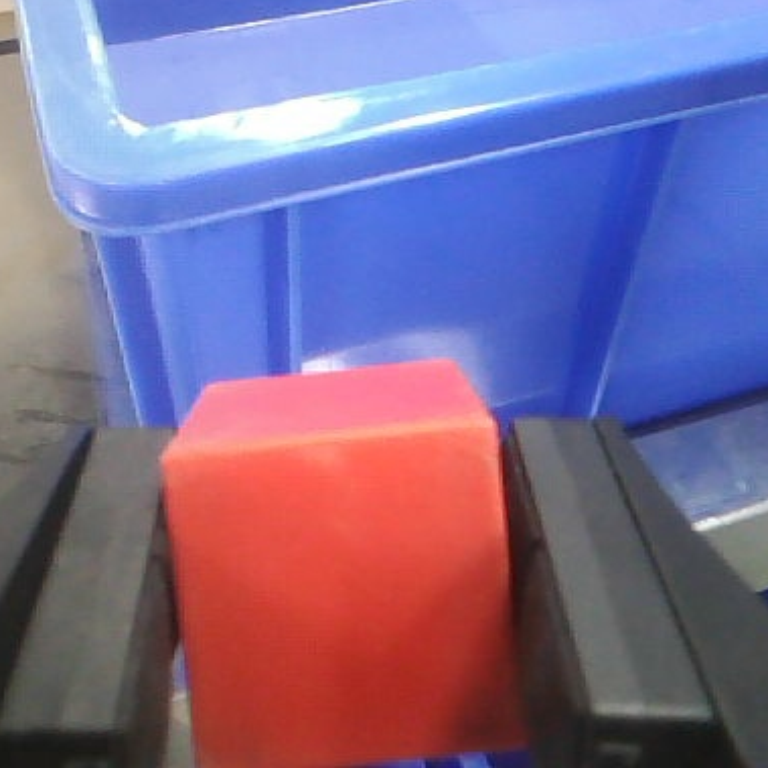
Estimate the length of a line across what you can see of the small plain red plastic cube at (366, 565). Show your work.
Physical span ≈ 3.3 cm
Edge pixels: (176, 585), (507, 551)
Span in the image = √((507 - 176)² + (585 - 551)²) = 333 px
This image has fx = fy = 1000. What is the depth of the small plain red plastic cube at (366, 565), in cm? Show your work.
Depth = focal length · physical span / span in the image = 1000 · 3.3 / 333 = 9.9 cm
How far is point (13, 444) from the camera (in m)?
0.35
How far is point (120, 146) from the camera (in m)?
0.20
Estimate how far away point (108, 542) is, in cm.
9.4
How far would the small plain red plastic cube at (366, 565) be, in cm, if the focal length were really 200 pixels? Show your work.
Depth = focal length · physical span / span in the image = 200 · 3.3 / 333 = 2.0 cm
